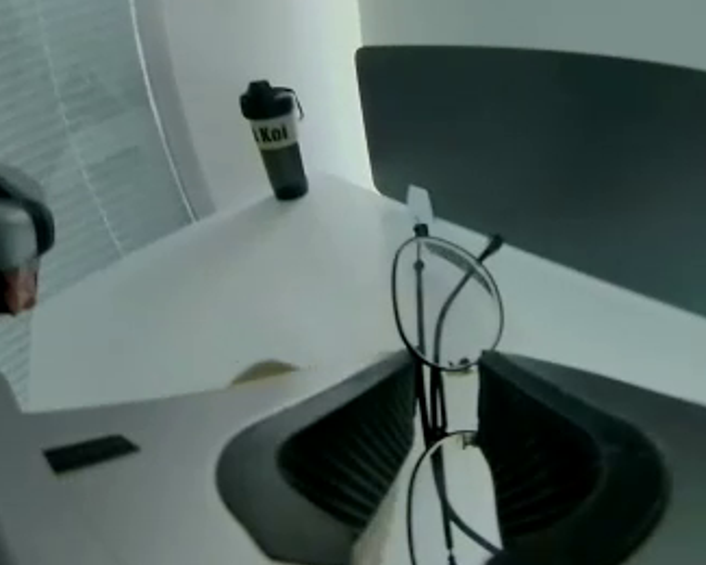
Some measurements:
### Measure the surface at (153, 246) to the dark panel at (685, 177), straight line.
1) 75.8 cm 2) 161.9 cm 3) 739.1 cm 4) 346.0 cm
1) 75.8 cm

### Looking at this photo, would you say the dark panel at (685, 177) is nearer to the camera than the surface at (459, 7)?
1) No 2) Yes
2) Yes

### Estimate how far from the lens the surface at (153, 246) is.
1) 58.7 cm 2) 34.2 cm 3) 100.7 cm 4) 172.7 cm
1) 58.7 cm

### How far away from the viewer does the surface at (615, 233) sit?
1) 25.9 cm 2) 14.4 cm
1) 25.9 cm

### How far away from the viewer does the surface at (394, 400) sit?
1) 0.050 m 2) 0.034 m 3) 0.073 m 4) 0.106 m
4) 0.106 m

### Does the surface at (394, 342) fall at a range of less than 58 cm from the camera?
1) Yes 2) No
1) Yes

